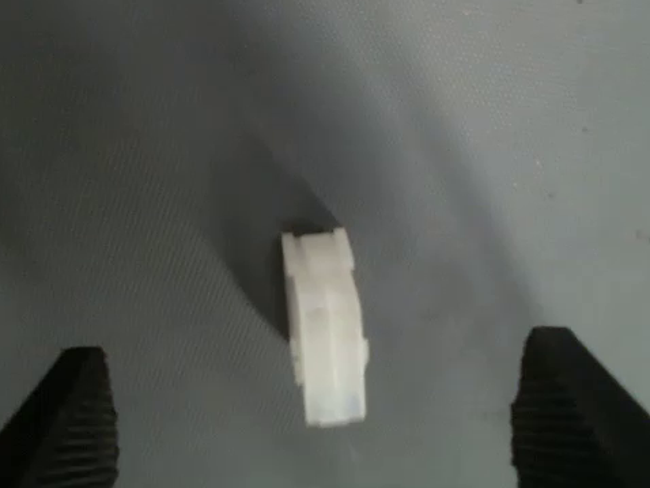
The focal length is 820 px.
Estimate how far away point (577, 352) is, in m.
0.10
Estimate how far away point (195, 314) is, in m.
0.15
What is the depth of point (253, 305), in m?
0.15
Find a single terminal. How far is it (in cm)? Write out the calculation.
Pixel: (325, 324)
Opposite edges: (317, 232), (337, 424)
Size in pixels = √((337 − 317)² + (424 − 232)²) = 193 px
Physical size ≈ 3.2 cm
Distance = focal length × physical size / size in pixels = 820 × 3.2 / 193 = 13.6 cm
